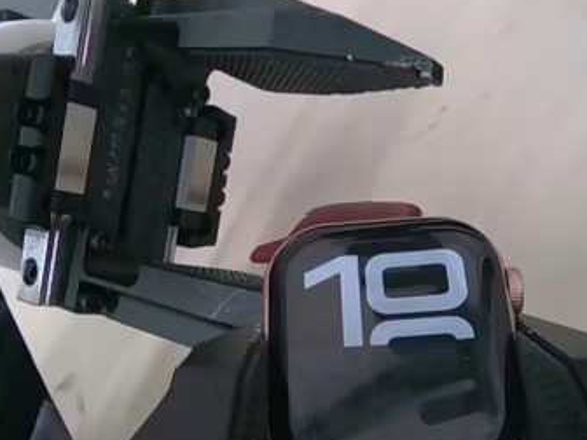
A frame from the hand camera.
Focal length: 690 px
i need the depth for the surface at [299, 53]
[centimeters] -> 13.5 cm
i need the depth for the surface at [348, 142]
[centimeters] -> 27.9 cm
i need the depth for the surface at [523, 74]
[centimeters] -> 22.6 cm
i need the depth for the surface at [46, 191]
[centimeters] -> 14.7 cm
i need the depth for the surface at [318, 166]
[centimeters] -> 28.7 cm
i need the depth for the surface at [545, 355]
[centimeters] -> 8.0 cm
